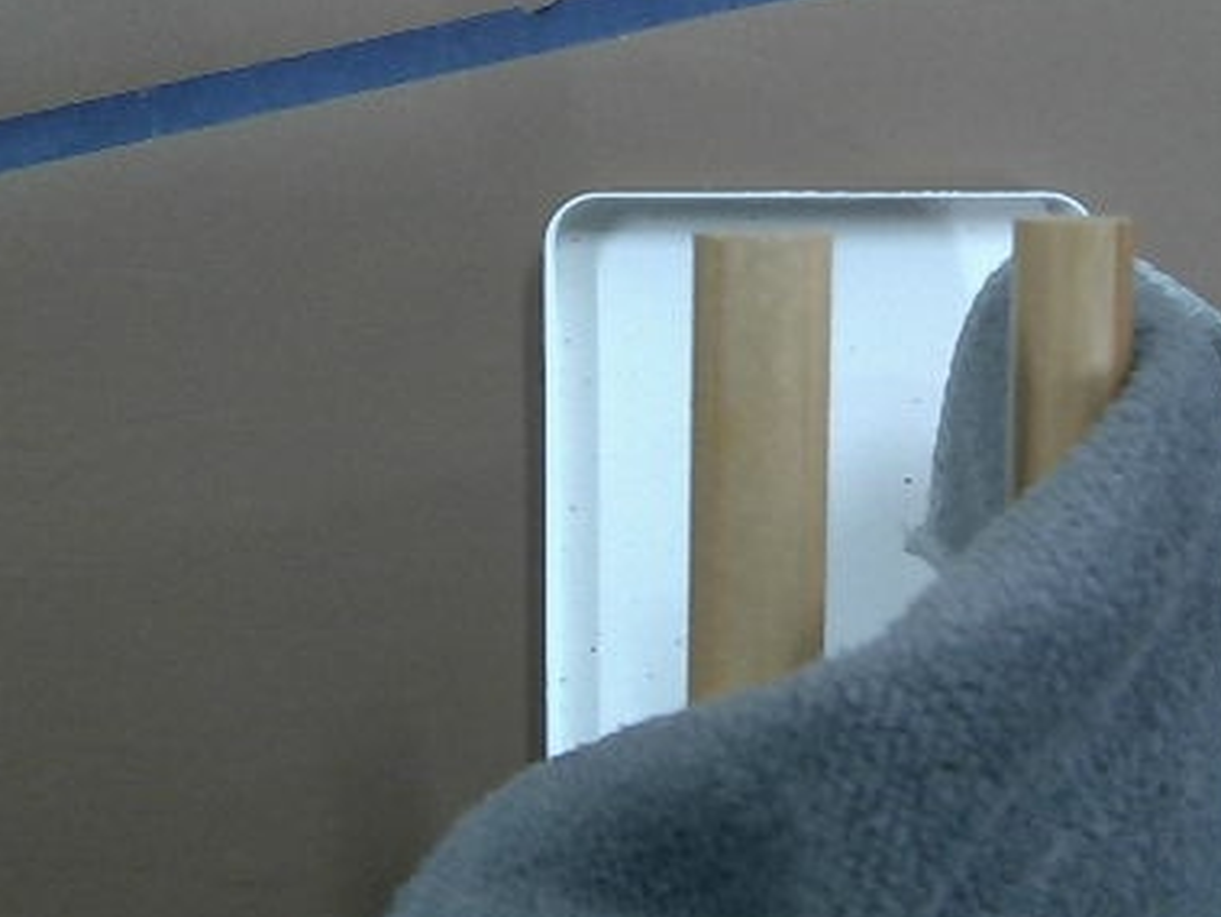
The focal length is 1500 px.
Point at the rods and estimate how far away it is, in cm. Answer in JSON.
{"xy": [757, 450], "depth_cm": 16.1}
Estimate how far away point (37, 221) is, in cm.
29.0
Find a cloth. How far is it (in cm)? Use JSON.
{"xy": [1070, 792], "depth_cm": 13.6}
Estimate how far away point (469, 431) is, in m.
0.29
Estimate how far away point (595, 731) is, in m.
0.29
